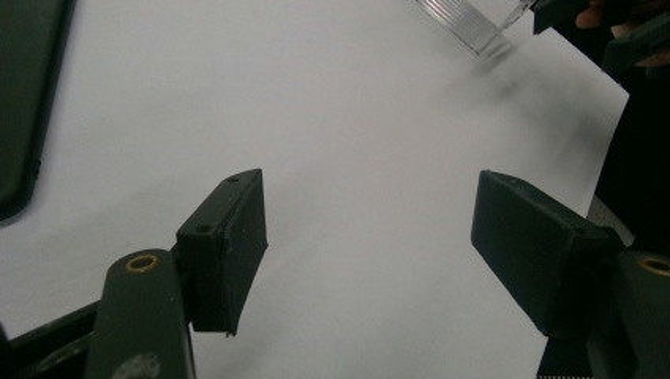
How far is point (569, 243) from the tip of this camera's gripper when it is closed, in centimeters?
5.7

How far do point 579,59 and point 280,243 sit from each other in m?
0.50

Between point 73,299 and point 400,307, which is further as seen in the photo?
point 400,307

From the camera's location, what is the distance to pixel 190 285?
2.82 inches

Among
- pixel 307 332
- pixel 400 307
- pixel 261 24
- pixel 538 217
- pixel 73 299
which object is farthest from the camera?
pixel 261 24

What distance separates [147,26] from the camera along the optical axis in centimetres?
20.5

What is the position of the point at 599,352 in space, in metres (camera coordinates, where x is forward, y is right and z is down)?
(0.065, 0.050, 0.031)

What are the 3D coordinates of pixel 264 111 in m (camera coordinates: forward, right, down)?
(0.207, -0.043, -0.047)

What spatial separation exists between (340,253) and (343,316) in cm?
3.2

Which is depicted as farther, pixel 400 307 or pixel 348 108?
pixel 348 108

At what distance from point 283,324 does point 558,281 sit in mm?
113

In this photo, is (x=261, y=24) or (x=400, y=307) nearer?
(x=400, y=307)

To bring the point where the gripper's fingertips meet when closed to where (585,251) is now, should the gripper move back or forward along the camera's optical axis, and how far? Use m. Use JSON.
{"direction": "back", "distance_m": 0.043}

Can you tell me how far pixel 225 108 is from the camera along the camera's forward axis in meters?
0.20

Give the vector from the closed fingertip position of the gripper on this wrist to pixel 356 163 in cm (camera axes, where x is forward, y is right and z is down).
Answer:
(10.3, 0.3, -1.8)

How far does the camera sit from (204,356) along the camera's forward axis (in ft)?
0.44

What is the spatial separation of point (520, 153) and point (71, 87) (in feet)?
1.04

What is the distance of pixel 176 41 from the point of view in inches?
8.16

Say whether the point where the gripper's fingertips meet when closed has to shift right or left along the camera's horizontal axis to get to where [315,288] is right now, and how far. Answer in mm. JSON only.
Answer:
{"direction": "left", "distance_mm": 19}

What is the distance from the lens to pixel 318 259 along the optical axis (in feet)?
0.57

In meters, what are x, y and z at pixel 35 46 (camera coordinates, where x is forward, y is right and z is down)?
(0.159, -0.140, -0.067)

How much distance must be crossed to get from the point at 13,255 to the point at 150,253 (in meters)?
0.10

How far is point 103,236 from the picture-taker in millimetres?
141

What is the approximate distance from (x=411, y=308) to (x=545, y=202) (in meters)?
0.12

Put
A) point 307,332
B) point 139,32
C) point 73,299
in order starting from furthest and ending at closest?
point 139,32
point 307,332
point 73,299

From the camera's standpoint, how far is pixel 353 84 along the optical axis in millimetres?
251

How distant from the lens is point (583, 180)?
313 millimetres
